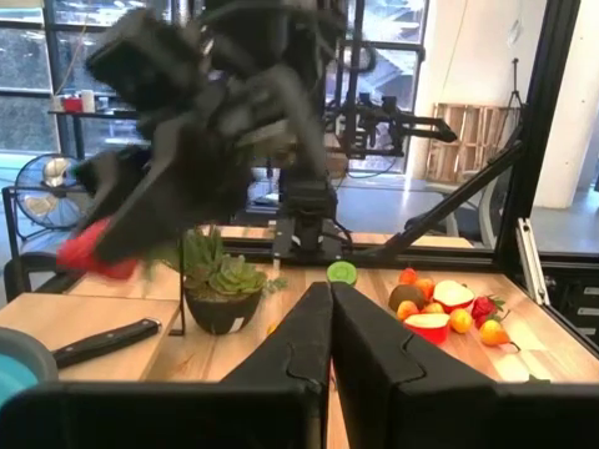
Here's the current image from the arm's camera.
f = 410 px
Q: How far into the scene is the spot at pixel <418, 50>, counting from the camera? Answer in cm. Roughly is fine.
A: It's 420 cm away.
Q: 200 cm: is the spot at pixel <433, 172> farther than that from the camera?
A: Yes.
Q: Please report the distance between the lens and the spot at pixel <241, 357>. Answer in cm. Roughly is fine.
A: It's roughly 47 cm from the lens.
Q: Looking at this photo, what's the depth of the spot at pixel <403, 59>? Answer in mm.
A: Its depth is about 4219 mm.
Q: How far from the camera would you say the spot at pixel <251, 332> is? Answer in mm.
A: It's about 522 mm away.
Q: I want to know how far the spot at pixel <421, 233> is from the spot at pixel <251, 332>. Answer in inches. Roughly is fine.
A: They're about 14 in apart.
